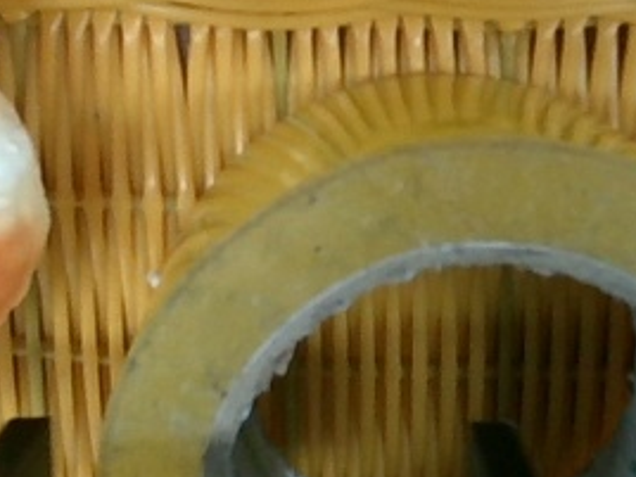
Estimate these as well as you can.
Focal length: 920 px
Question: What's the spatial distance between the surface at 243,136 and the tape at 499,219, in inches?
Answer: approx. 2.4 inches

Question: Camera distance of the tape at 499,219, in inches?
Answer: approx. 4.8 inches

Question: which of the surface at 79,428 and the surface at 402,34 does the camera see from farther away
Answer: the surface at 79,428

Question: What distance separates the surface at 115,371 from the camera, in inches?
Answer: approx. 7.2 inches

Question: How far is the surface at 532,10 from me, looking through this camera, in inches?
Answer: approx. 6.1 inches

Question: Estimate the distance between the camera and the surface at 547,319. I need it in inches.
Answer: approx. 7.2 inches

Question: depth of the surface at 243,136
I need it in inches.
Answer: approx. 6.6 inches

